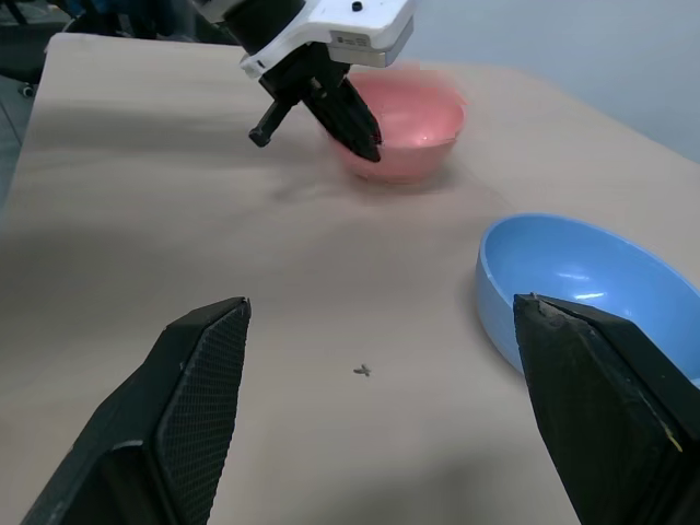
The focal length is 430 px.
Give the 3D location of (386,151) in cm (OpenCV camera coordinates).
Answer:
(3.2, -8.5, 32.9)

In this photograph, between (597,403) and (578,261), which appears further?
(578,261)

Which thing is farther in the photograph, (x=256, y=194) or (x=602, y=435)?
(x=256, y=194)

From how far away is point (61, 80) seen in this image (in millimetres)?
442

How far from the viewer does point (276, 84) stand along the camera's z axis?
27.7 centimetres

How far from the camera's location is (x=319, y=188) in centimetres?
35.0

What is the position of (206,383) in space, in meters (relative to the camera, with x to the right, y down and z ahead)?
(-0.023, 0.021, 0.073)

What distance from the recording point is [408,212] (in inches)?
13.64

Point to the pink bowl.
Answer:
[410, 115]

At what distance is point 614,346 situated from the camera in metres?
0.07

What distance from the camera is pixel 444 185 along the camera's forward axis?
39.1cm

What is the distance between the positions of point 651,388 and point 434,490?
0.14 meters

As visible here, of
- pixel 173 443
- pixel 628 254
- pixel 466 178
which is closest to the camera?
pixel 173 443

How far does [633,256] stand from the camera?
0.880 feet

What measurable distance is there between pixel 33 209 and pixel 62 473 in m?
0.29

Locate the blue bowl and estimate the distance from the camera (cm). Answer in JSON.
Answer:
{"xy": [591, 280], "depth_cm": 27.7}

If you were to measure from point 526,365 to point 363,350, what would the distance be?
0.467 feet

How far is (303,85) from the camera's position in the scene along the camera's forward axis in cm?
28.1

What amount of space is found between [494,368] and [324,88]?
0.20m
